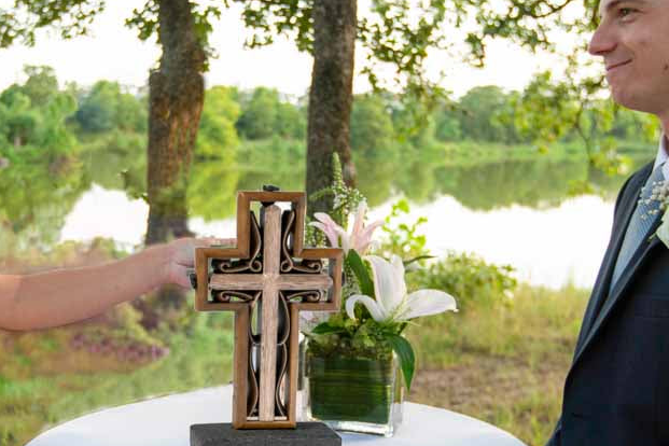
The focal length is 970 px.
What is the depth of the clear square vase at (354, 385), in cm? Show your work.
Opposite edges: (305, 389), (404, 389)
Actual size: about 18.7 cm
Size in the image = 404 - 305 = 99 px
Distance from the camera = focal length * actual size / size in the image = 970 * 18.7 / 99 = 183.2 cm
